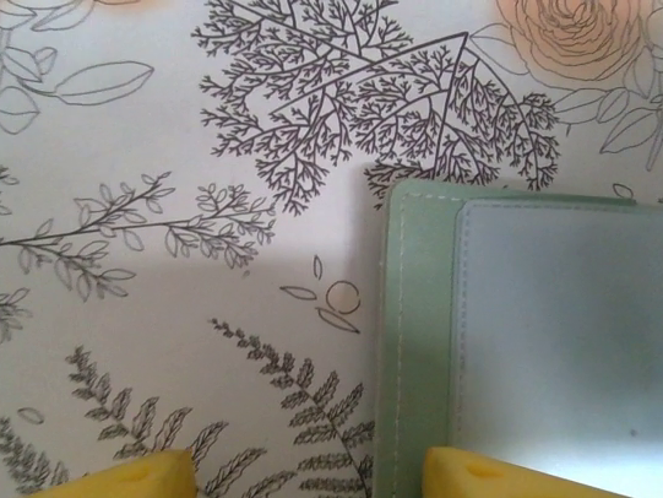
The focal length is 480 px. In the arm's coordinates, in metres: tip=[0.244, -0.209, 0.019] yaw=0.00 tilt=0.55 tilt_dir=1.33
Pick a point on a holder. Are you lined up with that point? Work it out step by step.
Holder: pixel (414, 368)
Where the gripper would land: (306, 460)
Offset right in the picture ≈ 0.022 m
Offset up in the picture ≈ 0.019 m
Picture right, in the arm's axes = (cos(yaw), sin(yaw)) = (cos(0.00), sin(0.00)) = (1.000, 0.000)
Picture up, in the arm's axes = (-sin(yaw), cos(yaw)) = (0.000, 1.000)
Move = offset right × picture right + offset up × picture up = 0.022 × (1.000, 0.000) + 0.019 × (0.000, 1.000) = (0.022, 0.019) m
Goal = tip + move = (0.244, -0.209) + (0.022, 0.019) = (0.266, -0.190) m
Length of the move = √(0.022² + 0.019²) = 0.029 m
Lined up (within 0.02 m)? 0.029 ≥ 0.02, so no
